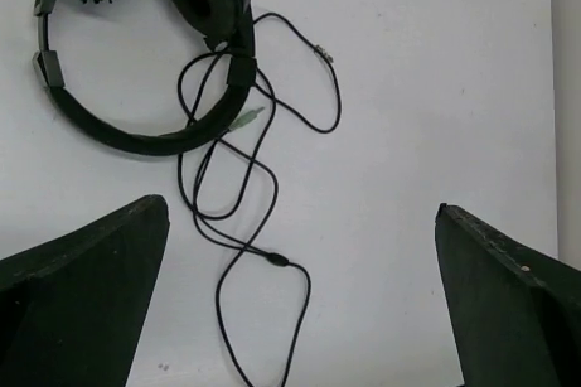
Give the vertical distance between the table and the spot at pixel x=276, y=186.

0.0 in

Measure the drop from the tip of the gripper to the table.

10.8 in

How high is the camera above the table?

15.5 in

